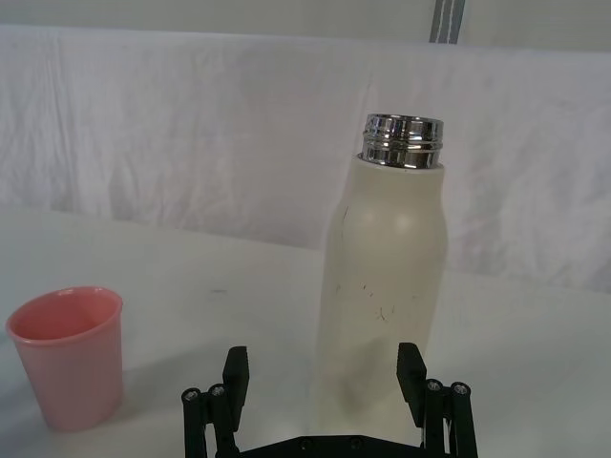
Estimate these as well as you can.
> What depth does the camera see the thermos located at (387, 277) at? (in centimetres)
It's about 19.6 centimeters away.
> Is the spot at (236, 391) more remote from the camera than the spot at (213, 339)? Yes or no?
no
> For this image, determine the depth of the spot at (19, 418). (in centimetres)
27.2 centimeters.
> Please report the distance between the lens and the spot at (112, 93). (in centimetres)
Maybe 64.3 centimeters.
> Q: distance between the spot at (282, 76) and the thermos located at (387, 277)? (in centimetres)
Roughly 46.6 centimeters.
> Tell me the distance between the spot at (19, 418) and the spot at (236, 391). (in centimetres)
22.9 centimeters
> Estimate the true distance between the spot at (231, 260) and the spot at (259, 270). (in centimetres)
Estimated: 4.8 centimeters.
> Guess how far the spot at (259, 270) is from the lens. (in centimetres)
Depth: 51.4 centimeters.
